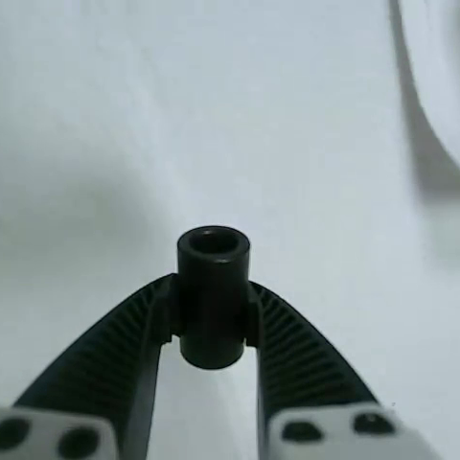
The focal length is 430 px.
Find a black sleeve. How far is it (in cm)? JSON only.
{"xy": [213, 292], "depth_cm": 11.9}
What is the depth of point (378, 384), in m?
0.198
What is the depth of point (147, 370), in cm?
9.7
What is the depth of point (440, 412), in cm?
20.2
